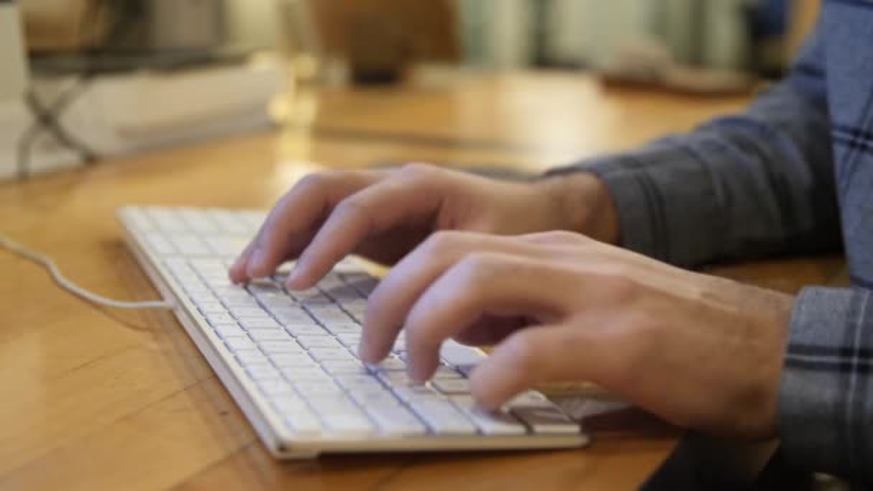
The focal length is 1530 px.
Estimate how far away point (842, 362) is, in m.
0.69
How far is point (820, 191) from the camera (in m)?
1.05
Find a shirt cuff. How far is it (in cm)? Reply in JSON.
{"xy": [829, 384], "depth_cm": 68.1}
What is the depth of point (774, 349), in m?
0.70
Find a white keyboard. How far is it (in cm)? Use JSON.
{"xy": [320, 353], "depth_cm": 73.8}
